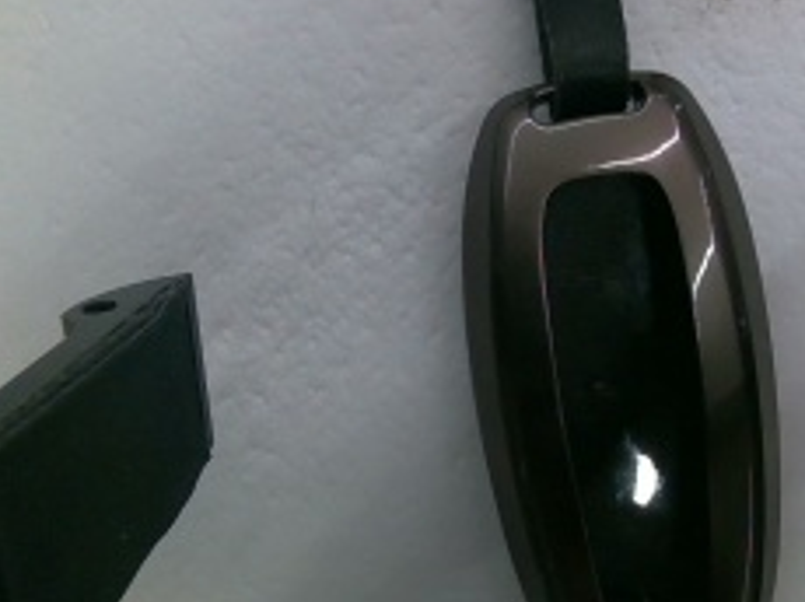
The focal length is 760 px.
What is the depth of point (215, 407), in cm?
12.3
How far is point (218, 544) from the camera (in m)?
0.12
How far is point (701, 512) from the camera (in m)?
0.10
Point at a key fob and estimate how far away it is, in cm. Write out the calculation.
Pixel: (621, 358)
Endpoints: (477, 403), (772, 366)
Size in the image = √((772 − 477)² + (403 − 366)²) = 297 px
Real size ≈ 4.1 cm
Distance from the camera = focal length × real size / size in the image = 760 × 4.1 / 297 = 10.5 cm
